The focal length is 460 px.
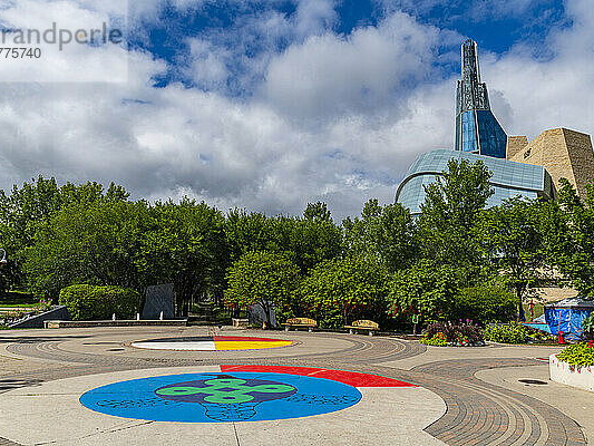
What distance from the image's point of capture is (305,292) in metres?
30.8

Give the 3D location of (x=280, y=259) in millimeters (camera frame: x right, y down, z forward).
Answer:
(-1203, 2611, 33024)

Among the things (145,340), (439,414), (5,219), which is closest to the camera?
(439,414)

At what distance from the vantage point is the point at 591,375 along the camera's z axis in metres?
10.8

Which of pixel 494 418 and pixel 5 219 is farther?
pixel 5 219

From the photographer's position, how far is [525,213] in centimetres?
3498

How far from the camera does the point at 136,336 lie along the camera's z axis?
23652 mm

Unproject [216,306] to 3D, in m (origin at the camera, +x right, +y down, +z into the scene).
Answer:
(-11.37, 11.78, 65.05)

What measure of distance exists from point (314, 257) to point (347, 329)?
50.0ft

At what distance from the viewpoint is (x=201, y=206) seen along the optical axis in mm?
42260

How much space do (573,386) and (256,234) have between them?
31.5m

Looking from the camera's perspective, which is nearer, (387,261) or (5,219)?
(387,261)

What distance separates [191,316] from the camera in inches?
1987

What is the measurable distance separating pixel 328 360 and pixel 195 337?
397 inches

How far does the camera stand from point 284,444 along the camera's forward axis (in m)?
6.28

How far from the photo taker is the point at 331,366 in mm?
14037

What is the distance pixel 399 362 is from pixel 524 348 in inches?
360

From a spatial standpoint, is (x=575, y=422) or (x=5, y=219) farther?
(x=5, y=219)

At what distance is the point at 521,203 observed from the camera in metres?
37.5

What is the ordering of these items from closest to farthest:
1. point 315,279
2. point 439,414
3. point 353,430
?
point 353,430 < point 439,414 < point 315,279

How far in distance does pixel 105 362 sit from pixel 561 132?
268ft

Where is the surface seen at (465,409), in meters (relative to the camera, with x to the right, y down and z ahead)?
(3.20, 3.55, 8.75)

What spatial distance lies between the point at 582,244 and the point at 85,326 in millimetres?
32831
